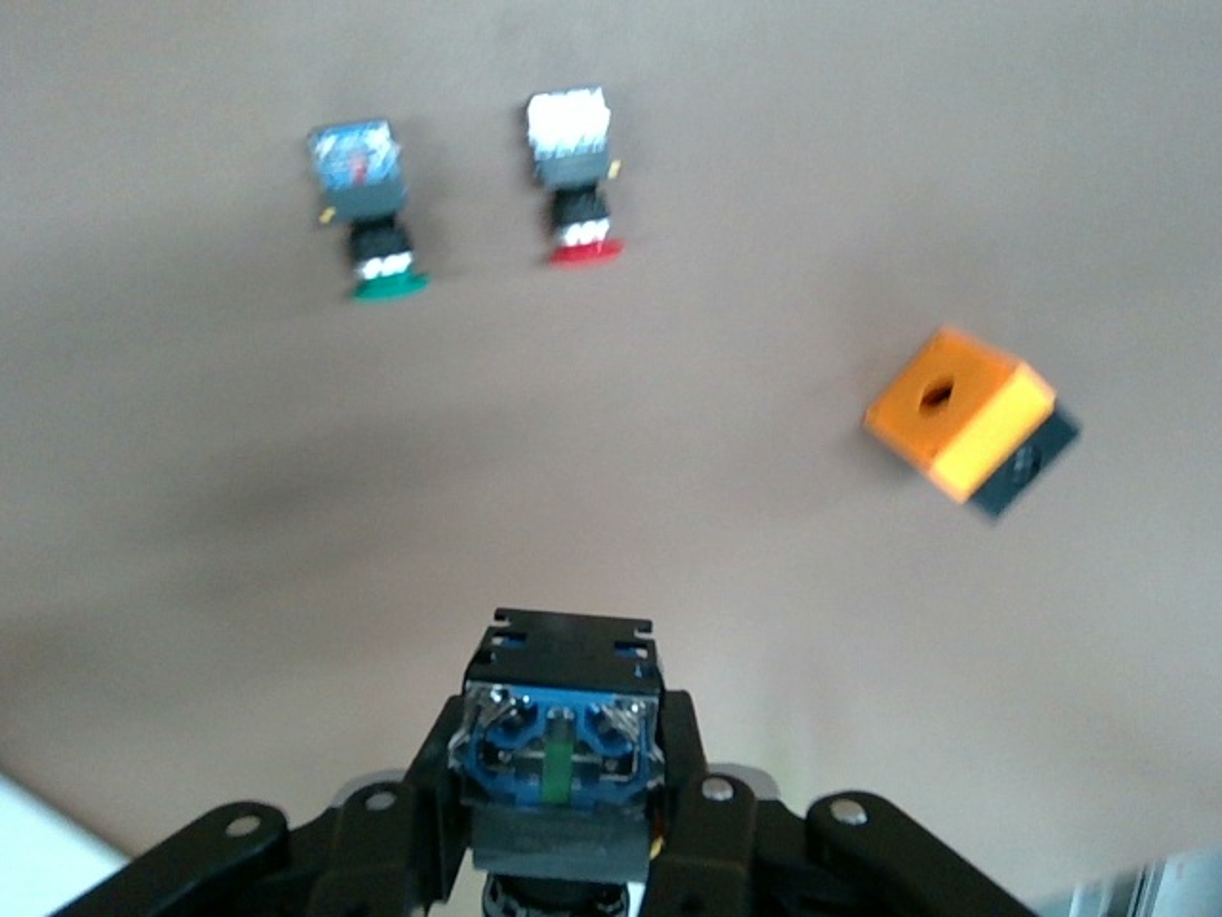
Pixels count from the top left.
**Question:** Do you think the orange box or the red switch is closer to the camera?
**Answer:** The red switch

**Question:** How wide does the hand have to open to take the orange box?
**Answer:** About 9.7 cm

